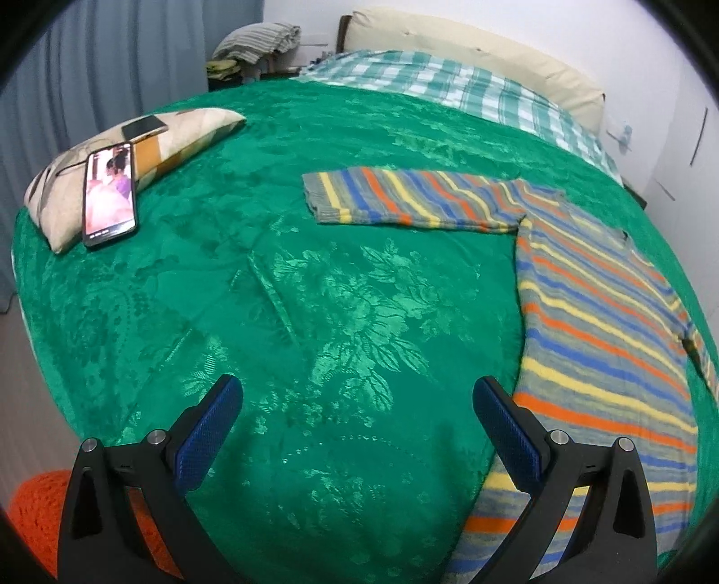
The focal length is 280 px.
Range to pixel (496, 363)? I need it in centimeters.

The camera is separated from pixel (496, 363) by 17.4 centimeters.

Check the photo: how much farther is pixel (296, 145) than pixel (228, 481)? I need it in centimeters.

From the camera, pixel (296, 145) is more distant than pixel (228, 481) by 25.1 centimeters.

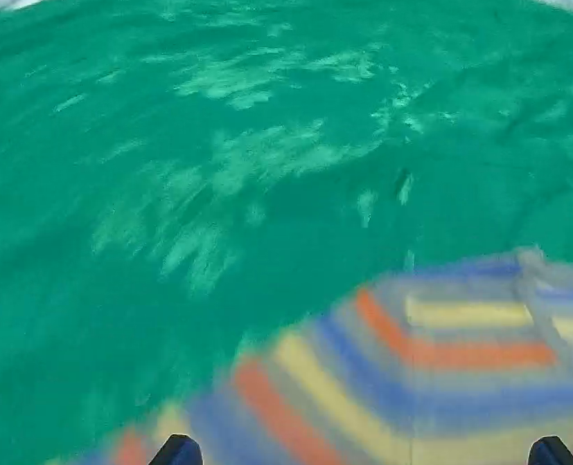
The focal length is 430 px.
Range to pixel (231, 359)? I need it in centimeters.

The camera is separated from pixel (231, 359) by 22.3 centimeters.

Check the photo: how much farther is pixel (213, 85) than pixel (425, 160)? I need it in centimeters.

From the camera, pixel (213, 85) is more distant than pixel (425, 160) by 6.8 centimeters.

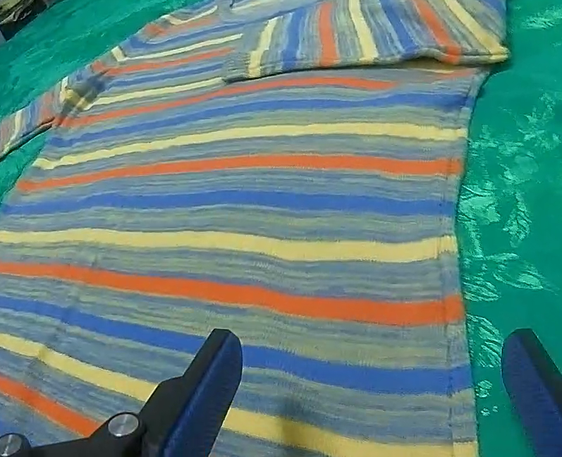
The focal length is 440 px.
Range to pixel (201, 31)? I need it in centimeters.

The camera is separated from pixel (201, 31) by 44.0 centimeters.

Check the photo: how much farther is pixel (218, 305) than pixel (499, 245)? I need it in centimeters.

From the camera, pixel (218, 305) is more distant than pixel (499, 245) by 2.7 centimeters.

